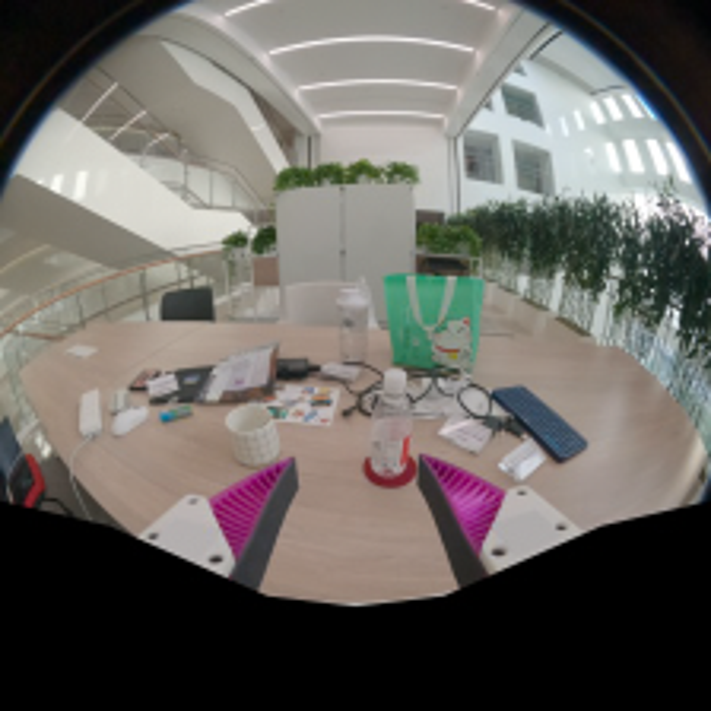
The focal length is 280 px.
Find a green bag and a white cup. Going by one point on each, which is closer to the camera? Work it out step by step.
Green bag: pixel (433, 322), depth ≈ 68.2 cm
White cup: pixel (255, 439), depth ≈ 39.6 cm
Depths: 39.6 < 68.2
Closer: white cup
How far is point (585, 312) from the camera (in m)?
2.13
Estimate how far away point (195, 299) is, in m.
1.51
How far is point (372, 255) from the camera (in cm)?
279.8
